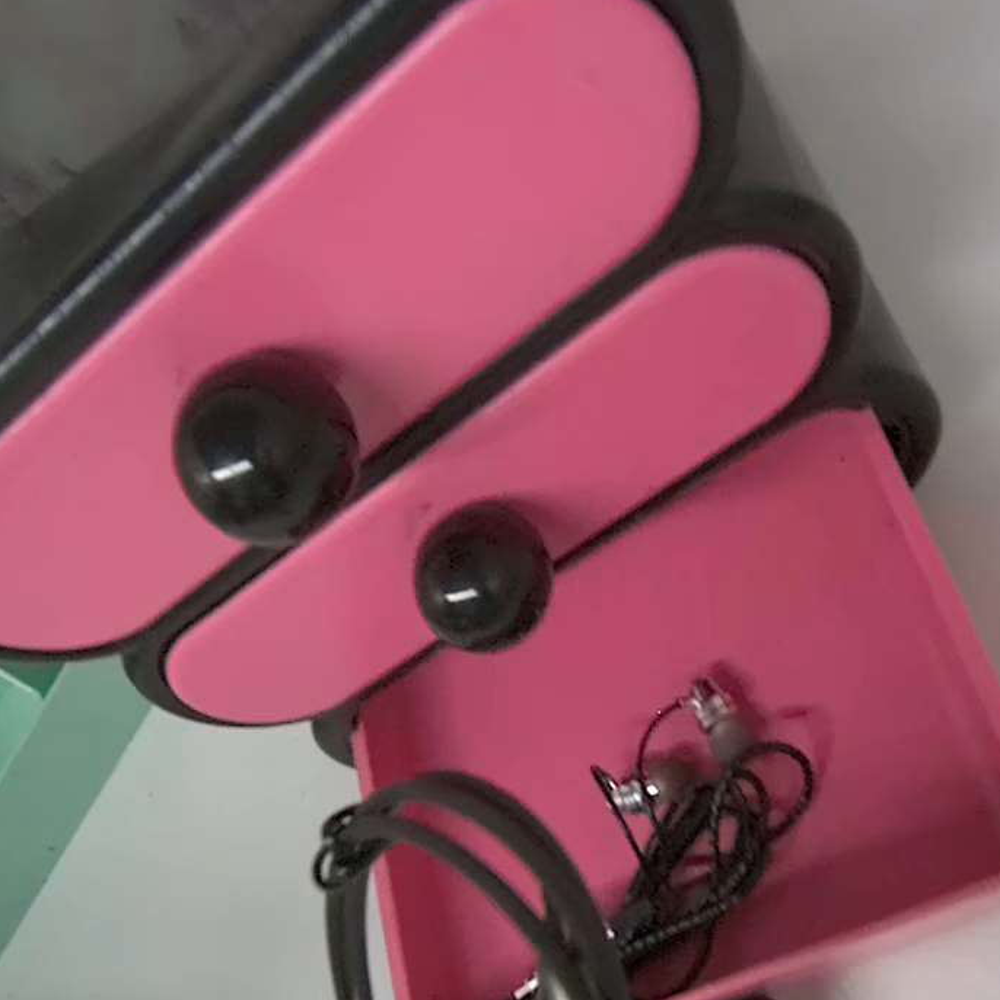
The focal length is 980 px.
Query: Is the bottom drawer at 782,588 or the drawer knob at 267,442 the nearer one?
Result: That would be the drawer knob.
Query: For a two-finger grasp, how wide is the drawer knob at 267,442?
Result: Somewhere near 2.9 centimetres.
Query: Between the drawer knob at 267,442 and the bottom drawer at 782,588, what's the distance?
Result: About 15.3 centimetres, straight-line.
